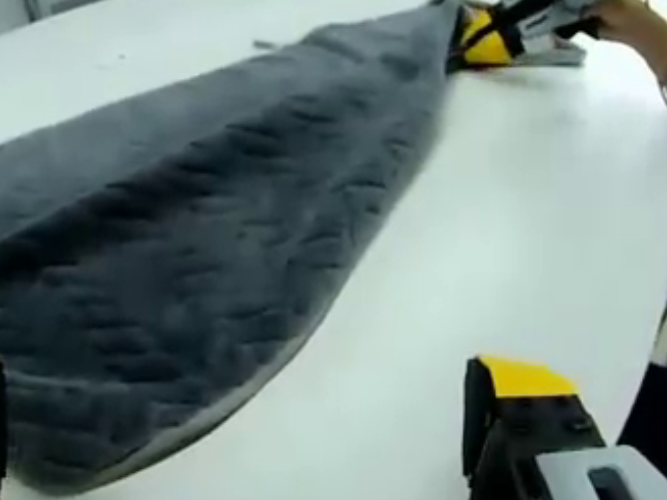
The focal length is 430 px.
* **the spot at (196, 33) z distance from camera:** 51.2 cm
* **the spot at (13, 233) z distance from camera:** 19.9 cm
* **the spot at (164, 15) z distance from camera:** 62.1 cm
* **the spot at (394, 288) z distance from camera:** 20.3 cm
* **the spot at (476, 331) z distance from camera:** 18.5 cm
